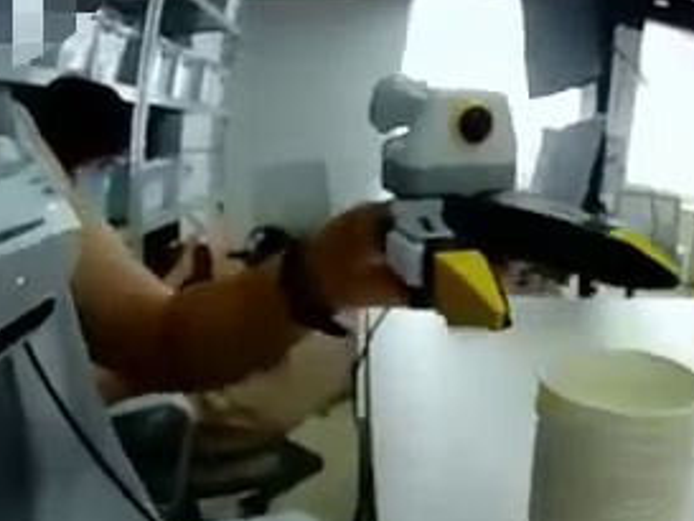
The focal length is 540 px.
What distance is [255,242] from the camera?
2.639m

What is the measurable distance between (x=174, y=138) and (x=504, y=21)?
3275mm

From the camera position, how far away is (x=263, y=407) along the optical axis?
3.186 ft

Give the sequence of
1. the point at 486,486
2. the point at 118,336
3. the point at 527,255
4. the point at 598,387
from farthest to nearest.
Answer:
the point at 118,336
the point at 486,486
the point at 527,255
the point at 598,387

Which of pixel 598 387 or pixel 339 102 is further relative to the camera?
pixel 339 102

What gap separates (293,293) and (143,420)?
2.078 ft

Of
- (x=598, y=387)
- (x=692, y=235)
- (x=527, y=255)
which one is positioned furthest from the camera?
(x=692, y=235)

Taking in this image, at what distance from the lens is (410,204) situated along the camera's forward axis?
29.5cm

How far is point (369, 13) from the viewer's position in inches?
193.94

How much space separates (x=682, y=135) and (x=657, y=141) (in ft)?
1.055

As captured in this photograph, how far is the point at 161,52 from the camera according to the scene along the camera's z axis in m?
2.277

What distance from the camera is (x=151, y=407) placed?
85.5 cm

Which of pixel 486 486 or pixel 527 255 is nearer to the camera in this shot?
pixel 527 255

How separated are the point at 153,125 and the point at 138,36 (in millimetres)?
1504

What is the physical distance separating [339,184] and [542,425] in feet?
16.551

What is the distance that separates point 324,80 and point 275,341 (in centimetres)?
497.9

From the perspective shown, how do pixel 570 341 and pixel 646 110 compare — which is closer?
pixel 570 341

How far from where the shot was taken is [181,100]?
8.884 ft

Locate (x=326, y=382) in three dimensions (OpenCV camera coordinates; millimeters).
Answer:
(-52, 263, 1177)

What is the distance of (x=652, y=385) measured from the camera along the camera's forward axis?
19.2cm

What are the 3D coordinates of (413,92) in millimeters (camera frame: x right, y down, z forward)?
(32, -94, 295)

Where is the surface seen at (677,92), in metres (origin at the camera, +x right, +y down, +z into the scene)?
(3.316, -1.905, 4.735)

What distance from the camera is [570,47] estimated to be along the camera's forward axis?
3.124 ft
